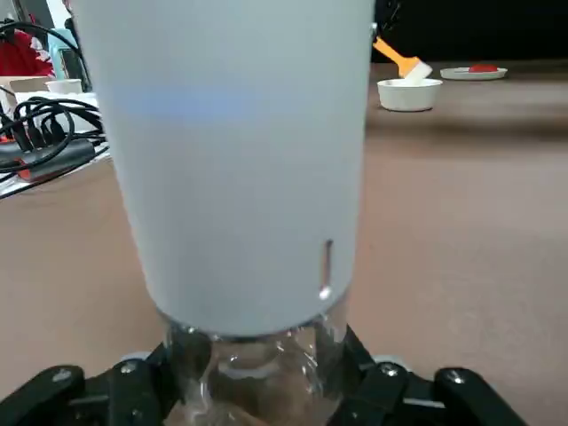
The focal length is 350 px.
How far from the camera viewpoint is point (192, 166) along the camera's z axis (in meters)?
0.066

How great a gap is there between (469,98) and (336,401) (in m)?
0.770

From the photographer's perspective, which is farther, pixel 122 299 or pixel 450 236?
pixel 450 236

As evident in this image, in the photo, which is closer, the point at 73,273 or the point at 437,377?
the point at 437,377

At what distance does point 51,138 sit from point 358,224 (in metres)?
0.431

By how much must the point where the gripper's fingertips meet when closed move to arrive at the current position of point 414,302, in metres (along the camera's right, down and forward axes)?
(0.080, -0.003, 0.036)

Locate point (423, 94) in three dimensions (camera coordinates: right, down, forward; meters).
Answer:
(0.250, -0.223, 0.619)

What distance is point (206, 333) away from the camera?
0.088 m

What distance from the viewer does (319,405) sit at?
0.372 ft

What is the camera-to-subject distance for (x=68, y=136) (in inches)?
16.76

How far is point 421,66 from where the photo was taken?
628 mm

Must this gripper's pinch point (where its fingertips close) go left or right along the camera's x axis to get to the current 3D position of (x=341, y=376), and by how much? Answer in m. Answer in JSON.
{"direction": "right", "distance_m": 0.028}

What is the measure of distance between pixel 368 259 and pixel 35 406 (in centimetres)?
18.9

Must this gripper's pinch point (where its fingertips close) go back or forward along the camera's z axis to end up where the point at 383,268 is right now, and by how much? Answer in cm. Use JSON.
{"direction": "forward", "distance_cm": 6.5}

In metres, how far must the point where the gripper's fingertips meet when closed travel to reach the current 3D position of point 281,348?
0.066

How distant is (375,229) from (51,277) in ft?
0.769

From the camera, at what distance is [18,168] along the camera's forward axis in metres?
0.395

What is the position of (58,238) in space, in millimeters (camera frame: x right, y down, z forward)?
(-188, 17, 282)

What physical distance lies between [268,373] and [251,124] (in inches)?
2.71

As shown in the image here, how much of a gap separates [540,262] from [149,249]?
238 millimetres

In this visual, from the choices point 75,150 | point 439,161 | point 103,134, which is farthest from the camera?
point 103,134

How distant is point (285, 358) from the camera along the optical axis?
9.5cm

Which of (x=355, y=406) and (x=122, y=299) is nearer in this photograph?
(x=355, y=406)

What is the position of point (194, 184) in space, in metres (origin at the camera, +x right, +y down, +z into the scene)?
(-0.018, -0.007, 0.067)

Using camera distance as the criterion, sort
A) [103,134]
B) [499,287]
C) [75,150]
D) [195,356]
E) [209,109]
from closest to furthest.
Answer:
[209,109]
[195,356]
[499,287]
[75,150]
[103,134]

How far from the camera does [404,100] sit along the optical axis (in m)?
0.628

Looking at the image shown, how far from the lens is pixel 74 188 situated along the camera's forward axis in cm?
38.4
